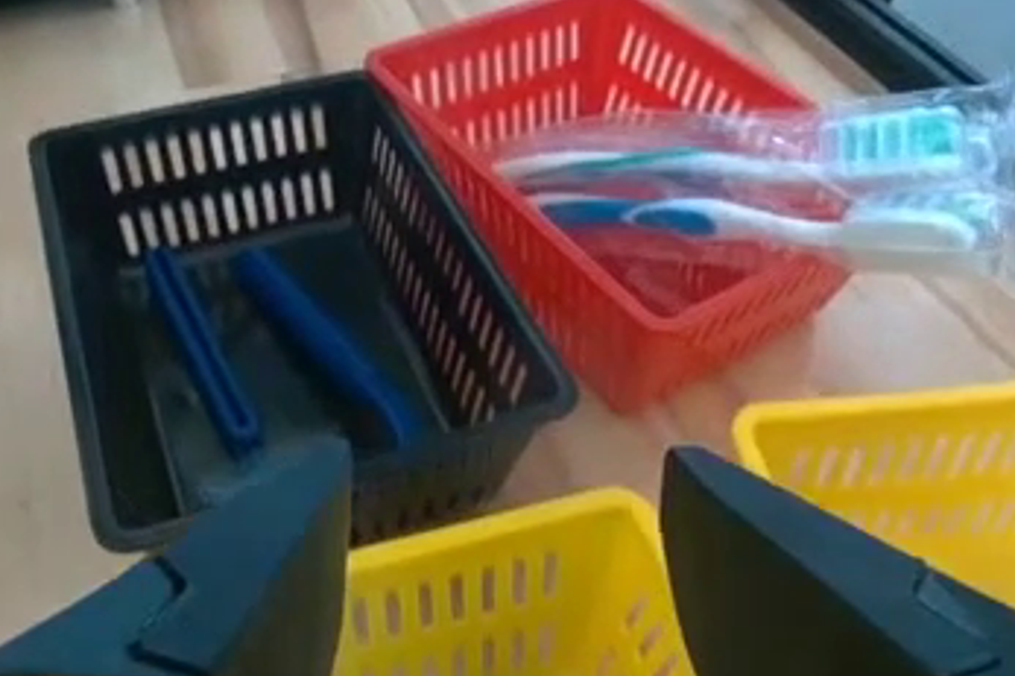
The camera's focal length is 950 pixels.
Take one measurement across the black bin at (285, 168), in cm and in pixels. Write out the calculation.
Physical span ≈ 11.2 cm
Edge pixels: (65, 359), (505, 279)
Apparent span = √((505 − 65)² + (359 − 279)²) = 447 px
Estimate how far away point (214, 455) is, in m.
0.270
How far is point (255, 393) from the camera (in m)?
0.284
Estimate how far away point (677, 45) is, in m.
0.340
